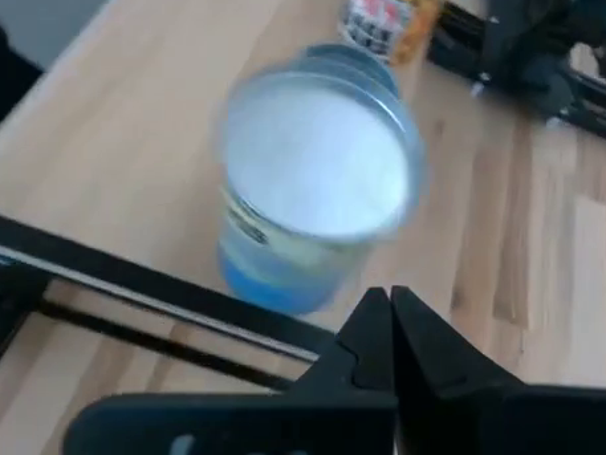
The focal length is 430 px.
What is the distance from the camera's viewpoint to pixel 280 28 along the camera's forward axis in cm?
28.2

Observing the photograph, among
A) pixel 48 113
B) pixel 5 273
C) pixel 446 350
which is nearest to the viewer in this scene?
pixel 446 350

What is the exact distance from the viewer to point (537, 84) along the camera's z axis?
489mm

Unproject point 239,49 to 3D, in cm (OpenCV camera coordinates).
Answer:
(-3.8, -10.9, 26.9)

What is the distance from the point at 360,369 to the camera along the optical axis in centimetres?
6.3

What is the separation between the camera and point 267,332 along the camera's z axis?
0.670 ft

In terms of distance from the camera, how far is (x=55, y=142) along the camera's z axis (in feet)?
0.741

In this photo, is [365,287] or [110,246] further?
[365,287]

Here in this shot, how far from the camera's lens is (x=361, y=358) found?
6.6cm

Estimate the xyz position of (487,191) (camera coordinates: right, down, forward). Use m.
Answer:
(0.199, -0.039, 0.447)

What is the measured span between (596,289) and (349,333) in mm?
458

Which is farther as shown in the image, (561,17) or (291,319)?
(561,17)

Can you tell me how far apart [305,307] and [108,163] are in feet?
0.403

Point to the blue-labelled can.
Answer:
(314, 179)

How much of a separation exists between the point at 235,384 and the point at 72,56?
241 millimetres

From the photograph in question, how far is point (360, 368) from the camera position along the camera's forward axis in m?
0.064

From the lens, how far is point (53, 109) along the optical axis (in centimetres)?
23.3

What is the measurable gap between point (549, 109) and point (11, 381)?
0.584 m
